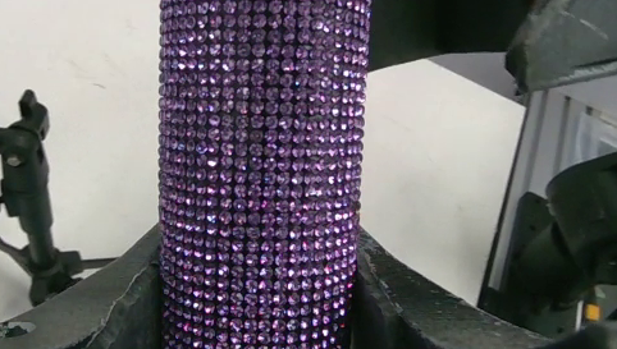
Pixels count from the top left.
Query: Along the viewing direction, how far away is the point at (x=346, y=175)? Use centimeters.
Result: 10.2
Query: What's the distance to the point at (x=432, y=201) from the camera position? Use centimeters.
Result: 57.2
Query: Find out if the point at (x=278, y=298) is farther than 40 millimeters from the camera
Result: Yep
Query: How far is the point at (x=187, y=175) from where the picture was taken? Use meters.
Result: 0.097
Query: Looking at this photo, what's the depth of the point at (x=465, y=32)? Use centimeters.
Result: 24.5
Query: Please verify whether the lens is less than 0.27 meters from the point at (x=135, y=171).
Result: Nope
